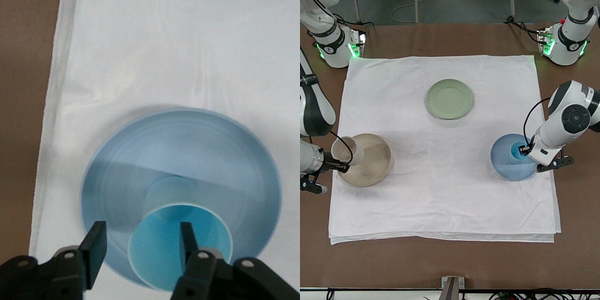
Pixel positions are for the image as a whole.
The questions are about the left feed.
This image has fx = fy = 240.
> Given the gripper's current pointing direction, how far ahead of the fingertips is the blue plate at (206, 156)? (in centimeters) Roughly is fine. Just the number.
9
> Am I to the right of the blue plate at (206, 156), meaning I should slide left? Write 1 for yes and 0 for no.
0
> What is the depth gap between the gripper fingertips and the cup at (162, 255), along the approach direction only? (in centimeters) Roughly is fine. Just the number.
4
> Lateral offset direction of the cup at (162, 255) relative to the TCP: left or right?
right
